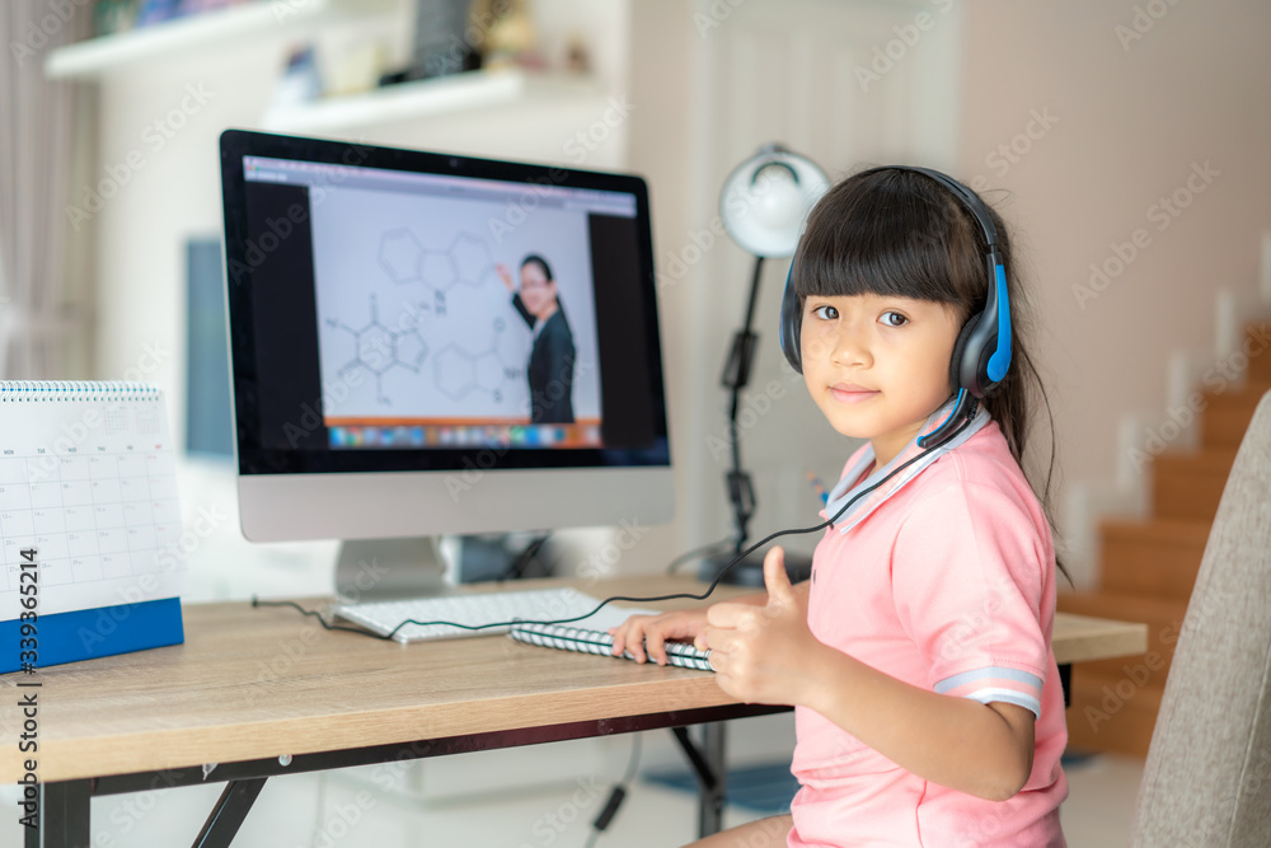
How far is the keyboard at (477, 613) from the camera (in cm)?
126.6
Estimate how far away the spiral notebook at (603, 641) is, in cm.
113.4
